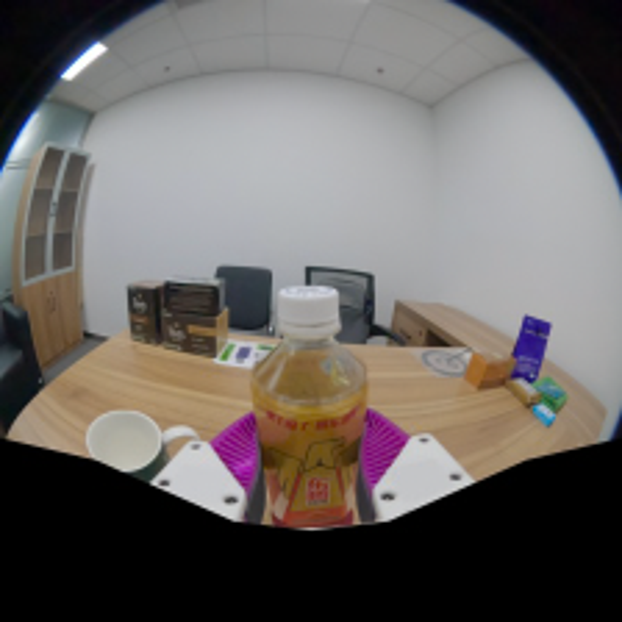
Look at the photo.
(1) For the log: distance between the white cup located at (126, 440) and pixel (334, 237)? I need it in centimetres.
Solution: 162.9
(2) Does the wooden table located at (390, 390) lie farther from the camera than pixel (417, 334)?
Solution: No
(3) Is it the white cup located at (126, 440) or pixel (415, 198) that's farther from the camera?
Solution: pixel (415, 198)
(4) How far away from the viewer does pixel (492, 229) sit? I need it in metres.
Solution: 1.080
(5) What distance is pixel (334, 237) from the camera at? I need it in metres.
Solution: 1.623
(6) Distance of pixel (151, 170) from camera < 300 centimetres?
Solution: Yes
